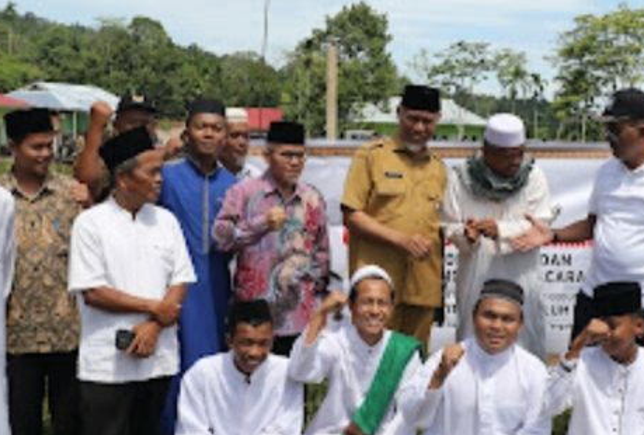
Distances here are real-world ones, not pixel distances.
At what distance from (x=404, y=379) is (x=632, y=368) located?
1.09 metres

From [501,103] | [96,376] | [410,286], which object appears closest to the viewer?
[96,376]

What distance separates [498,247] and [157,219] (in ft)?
5.57

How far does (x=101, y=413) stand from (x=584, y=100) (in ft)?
131

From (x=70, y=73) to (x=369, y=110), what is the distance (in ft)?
90.1

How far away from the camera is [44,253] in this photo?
4337 mm

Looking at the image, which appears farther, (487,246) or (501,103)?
(501,103)

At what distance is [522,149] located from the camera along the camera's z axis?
14.4ft

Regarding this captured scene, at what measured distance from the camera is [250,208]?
4.40 m

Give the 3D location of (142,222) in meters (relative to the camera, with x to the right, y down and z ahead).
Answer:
(-0.80, 0.02, 4.00)

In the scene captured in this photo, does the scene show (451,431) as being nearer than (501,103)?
Yes

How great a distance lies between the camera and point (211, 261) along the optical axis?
4.58 metres

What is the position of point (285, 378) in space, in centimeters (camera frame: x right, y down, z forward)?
(-17, 78, 423)

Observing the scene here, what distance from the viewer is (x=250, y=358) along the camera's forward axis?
4.12 m

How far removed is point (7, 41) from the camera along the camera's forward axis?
81.7 meters

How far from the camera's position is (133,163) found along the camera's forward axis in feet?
12.8

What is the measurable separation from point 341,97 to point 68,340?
35.5 m

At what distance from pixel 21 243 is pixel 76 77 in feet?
201

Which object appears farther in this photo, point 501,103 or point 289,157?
point 501,103

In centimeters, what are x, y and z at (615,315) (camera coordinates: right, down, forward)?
(132, 44, 380)

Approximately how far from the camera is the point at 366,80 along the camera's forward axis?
39907 mm

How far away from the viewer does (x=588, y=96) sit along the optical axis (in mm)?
40854

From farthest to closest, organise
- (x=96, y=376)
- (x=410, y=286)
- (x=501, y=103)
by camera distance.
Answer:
(x=501, y=103)
(x=410, y=286)
(x=96, y=376)
